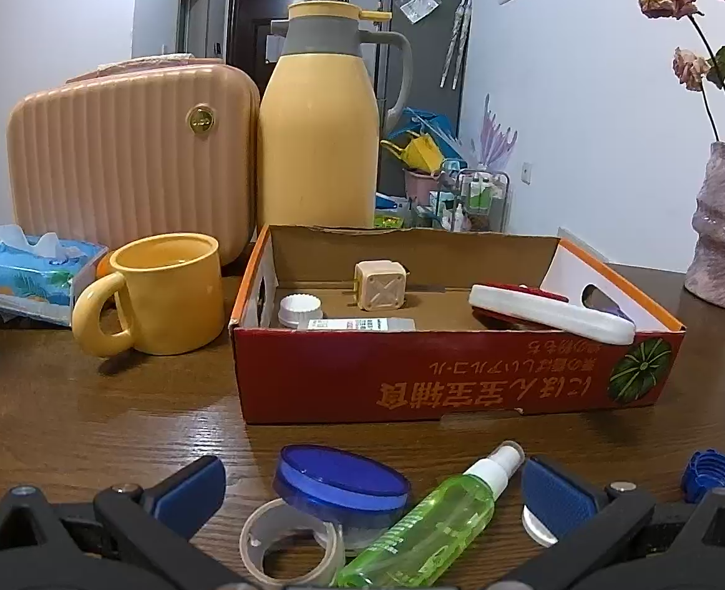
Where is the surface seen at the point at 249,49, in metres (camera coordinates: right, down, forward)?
(-1.118, -2.471, 4.102)

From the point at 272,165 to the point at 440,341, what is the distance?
304mm

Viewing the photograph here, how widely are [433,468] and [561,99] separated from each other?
1.652 m

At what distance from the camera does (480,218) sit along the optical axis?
6.783 ft

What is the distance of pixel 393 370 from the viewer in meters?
0.275

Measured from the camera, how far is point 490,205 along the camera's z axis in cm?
204.8

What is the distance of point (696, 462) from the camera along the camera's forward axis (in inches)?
9.00

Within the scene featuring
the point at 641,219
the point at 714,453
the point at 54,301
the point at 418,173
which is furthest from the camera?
the point at 418,173

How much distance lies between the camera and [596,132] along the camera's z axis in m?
1.296

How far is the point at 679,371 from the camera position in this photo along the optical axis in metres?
0.375

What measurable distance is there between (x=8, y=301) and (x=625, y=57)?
1.501 meters

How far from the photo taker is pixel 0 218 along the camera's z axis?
2408 millimetres

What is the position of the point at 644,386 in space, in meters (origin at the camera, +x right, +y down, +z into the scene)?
(0.217, 0.066, 0.308)

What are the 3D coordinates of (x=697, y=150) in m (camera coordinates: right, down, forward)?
(0.768, -0.361, 0.841)

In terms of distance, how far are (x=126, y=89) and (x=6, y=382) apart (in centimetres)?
31.0

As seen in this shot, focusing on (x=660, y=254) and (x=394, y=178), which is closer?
(x=660, y=254)

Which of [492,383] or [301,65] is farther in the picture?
[301,65]

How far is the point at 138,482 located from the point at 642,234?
4.106ft

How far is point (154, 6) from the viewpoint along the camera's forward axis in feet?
7.624

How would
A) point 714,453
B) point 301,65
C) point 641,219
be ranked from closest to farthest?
point 714,453 → point 301,65 → point 641,219

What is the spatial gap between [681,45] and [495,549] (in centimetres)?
122.0

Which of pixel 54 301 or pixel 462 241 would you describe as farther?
pixel 462 241

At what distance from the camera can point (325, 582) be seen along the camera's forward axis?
0.536 feet
